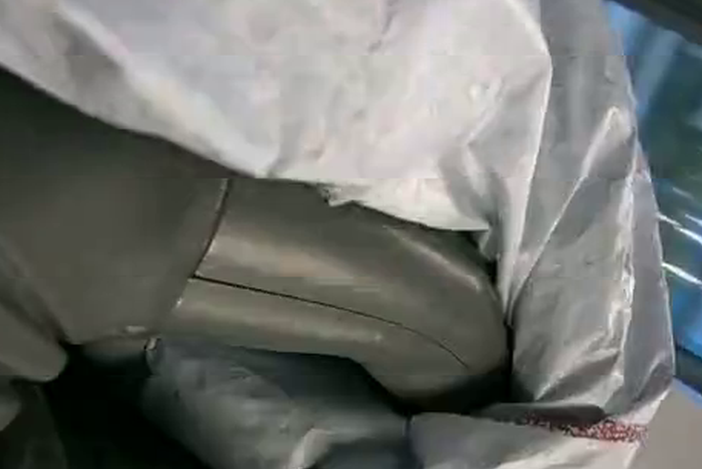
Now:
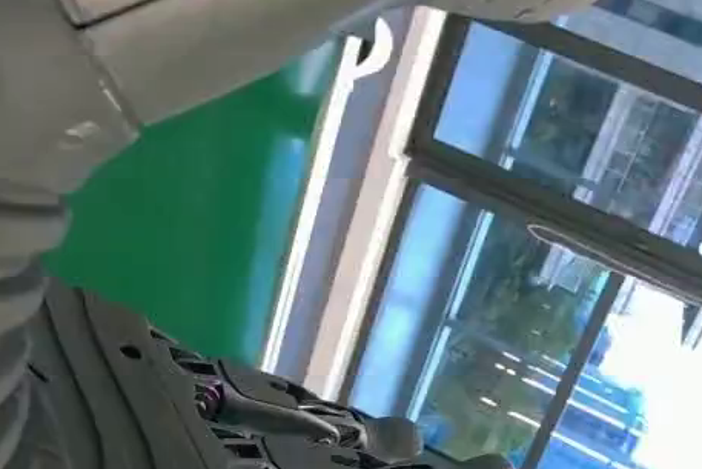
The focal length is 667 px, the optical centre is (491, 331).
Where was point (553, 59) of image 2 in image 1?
out of view
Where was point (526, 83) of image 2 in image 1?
out of view
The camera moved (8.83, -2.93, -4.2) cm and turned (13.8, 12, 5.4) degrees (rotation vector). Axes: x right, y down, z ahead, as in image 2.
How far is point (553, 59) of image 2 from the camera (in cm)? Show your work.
Same point in image 1: out of view, so can't triangulate
Depth ≈ 264.4 cm
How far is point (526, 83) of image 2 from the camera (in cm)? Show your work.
Same point in image 1: out of view, so can't triangulate
Depth ≈ 268.8 cm
